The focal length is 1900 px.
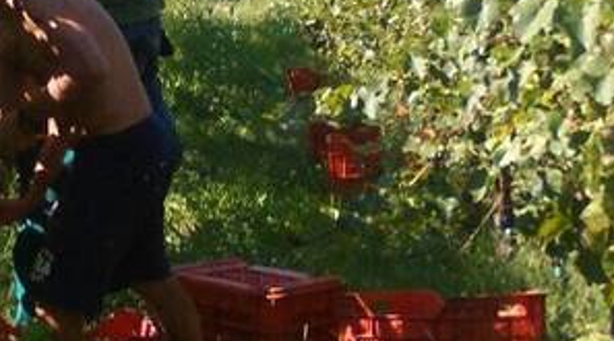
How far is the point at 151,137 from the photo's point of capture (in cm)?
515

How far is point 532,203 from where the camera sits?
5168 mm

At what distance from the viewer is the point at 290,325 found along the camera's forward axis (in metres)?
6.09

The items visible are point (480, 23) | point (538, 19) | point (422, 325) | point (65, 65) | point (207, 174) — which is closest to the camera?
point (538, 19)

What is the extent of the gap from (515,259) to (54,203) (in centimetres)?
252

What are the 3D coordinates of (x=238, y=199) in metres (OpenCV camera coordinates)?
(-0.30, 0.13, 8.38)

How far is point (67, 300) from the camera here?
5113mm

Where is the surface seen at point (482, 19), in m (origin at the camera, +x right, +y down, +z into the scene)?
(0.31, -0.27, 3.41)

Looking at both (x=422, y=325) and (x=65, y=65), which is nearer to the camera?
(x=65, y=65)

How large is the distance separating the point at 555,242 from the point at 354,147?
4.51 meters

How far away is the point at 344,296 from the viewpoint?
6166 mm

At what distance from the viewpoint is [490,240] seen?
24.5 feet

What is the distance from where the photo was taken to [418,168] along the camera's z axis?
5878 mm

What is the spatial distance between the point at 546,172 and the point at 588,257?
1283 millimetres

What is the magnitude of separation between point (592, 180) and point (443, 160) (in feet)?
8.83

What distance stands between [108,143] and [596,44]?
236 cm

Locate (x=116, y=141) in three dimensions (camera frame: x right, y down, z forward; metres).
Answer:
(-0.51, -0.08, 5.10)

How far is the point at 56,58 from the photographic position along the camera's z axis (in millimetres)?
4991

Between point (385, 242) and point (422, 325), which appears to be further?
point (385, 242)

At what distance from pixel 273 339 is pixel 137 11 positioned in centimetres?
156

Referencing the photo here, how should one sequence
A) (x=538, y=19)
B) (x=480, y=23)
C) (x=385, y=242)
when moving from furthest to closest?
(x=385, y=242)
(x=480, y=23)
(x=538, y=19)

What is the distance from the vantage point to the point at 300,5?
14.0 metres

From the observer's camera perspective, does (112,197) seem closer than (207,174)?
Yes
